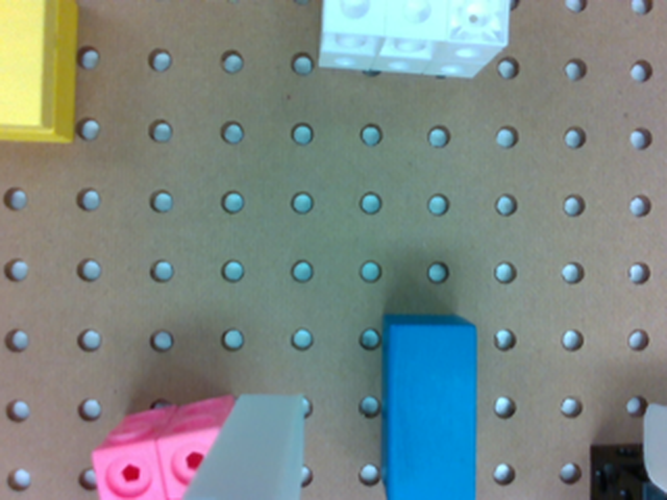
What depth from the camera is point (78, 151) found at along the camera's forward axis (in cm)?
22.5

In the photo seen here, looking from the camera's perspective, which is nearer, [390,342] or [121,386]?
[390,342]

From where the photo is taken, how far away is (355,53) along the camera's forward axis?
0.210 m

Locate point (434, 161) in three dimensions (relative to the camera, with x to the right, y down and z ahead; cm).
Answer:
(3.6, -3.2, 23.2)

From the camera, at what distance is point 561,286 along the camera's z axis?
0.774 ft

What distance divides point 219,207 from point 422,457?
4.29 inches

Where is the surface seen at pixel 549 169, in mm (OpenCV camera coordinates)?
(78, -29, 235)

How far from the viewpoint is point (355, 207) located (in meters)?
0.231

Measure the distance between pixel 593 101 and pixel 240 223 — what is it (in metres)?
0.136

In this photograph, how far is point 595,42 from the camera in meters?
0.235

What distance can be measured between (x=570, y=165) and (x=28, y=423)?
214 mm

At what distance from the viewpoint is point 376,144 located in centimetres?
23.1

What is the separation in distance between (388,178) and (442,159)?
0.069ft

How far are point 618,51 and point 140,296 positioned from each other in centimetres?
19.4

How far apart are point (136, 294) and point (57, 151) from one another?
5.7 centimetres

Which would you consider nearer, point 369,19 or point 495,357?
point 369,19

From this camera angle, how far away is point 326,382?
23.1cm

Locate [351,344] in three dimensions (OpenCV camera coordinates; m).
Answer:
(0.006, 0.035, 0.232)

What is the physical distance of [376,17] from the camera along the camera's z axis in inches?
7.60

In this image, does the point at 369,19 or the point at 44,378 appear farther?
the point at 44,378

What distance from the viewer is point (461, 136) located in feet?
0.763
